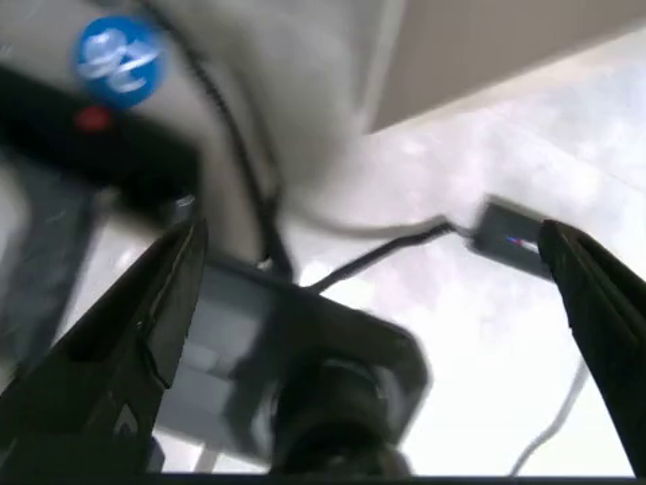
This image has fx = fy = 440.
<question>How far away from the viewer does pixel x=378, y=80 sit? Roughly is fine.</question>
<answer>734 mm</answer>
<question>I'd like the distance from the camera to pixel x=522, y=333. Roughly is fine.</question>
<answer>846 mm</answer>
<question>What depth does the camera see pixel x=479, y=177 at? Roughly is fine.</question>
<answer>789 mm</answer>
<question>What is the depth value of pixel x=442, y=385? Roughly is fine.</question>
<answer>855 mm</answer>
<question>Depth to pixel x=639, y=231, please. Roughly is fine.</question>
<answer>831 mm</answer>
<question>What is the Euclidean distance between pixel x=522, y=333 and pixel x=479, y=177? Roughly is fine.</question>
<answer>321 mm</answer>
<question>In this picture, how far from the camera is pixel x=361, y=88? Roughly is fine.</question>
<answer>740 mm</answer>
